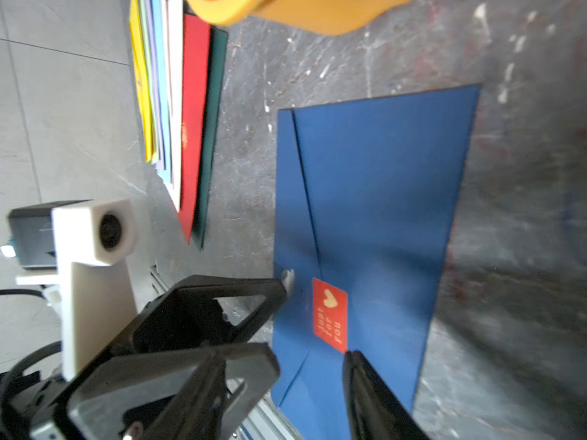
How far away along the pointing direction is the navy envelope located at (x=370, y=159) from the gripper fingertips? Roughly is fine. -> 5 cm from the fingertips.
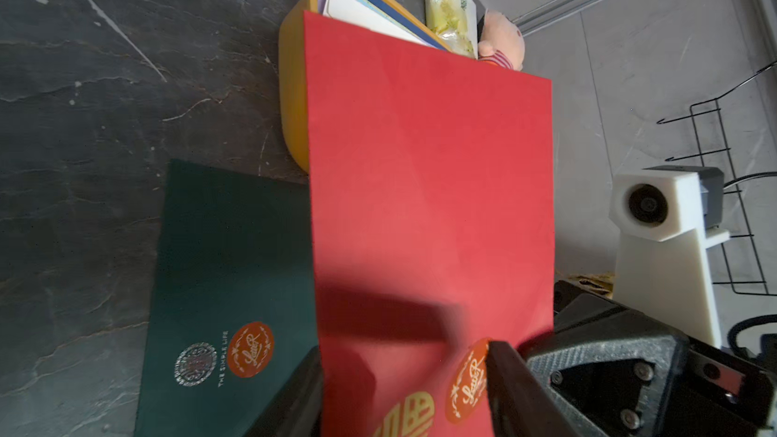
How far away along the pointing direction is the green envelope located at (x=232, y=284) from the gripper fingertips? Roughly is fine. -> 9 cm from the fingertips.
